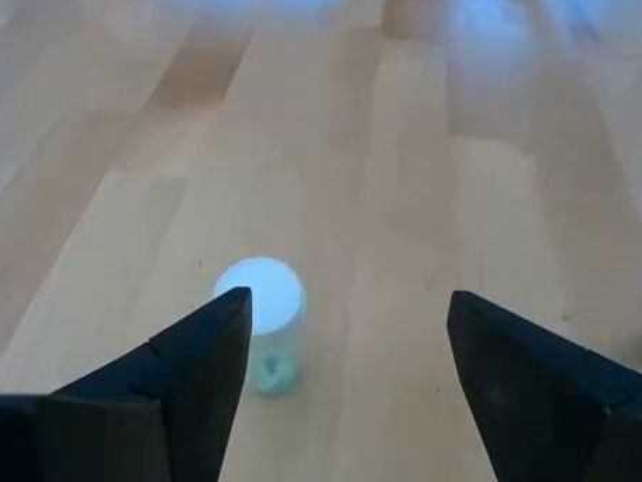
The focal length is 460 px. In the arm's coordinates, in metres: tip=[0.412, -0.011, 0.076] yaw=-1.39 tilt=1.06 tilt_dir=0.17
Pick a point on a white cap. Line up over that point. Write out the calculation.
White cap: pixel (261, 272)
Spot straight below the gripper: (334, 425)
Offset right in the image ≈ -0.025 m
Offset up in the image ≈ 0.025 m
Image right, in the arm's axes = (cos(yaw), sin(yaw)) = (cos(-1.39), sin(-1.39)) = (0.180, -0.984)
Image up, in the arm's axes = (-sin(yaw), cos(yaw)) = (0.984, 0.180)
Move = offset right × image right + offset up × image up = -0.025 × (0.180, -0.984) + 0.025 × (0.984, 0.180) = (0.020, 0.029) m
New position = tip + move = (0.412, -0.011) + (0.020, 0.029) = (0.432, 0.018) m
Distance to move = √(0.020² + 0.029²) = 0.035 m
Already lined up (within 0.02 m)? 0.035 ≥ 0.02, so no
